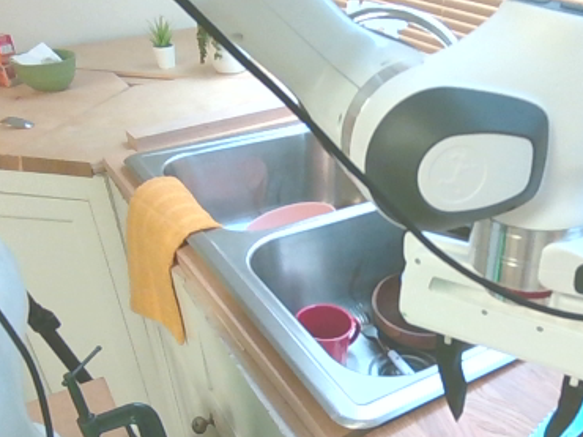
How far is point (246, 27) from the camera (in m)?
0.384
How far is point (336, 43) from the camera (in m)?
0.414
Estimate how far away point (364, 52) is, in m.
0.410
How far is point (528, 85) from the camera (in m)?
0.350
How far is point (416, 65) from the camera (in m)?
0.356
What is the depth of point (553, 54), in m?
0.347
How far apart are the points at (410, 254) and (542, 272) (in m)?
0.119
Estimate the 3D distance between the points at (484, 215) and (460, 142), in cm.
4.9
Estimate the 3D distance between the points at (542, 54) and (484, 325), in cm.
21.1
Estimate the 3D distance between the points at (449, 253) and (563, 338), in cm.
10.6
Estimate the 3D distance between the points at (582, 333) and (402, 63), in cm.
22.4
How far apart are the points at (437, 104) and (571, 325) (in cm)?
20.3
